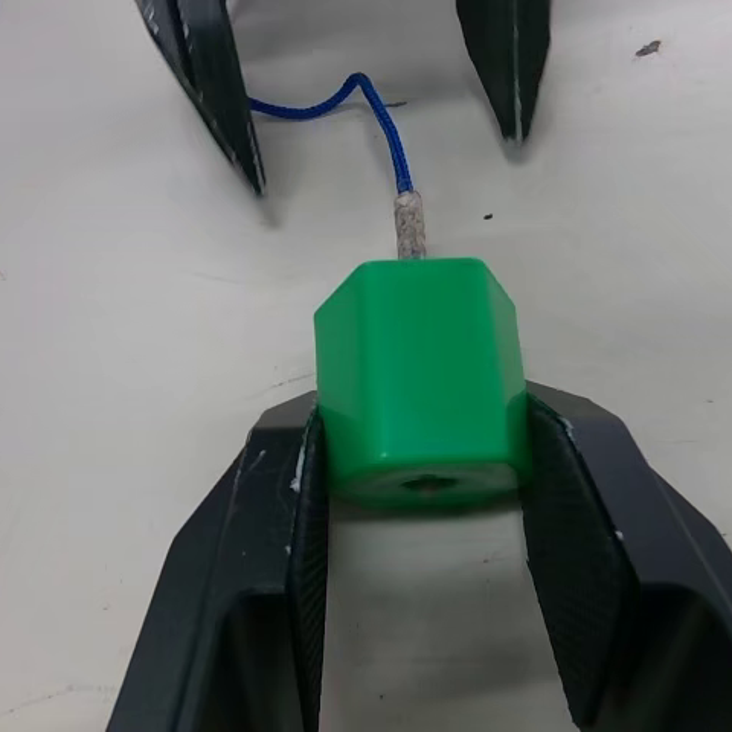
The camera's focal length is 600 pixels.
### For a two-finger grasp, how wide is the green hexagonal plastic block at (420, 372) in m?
0.030

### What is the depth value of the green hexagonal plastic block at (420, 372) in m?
0.078

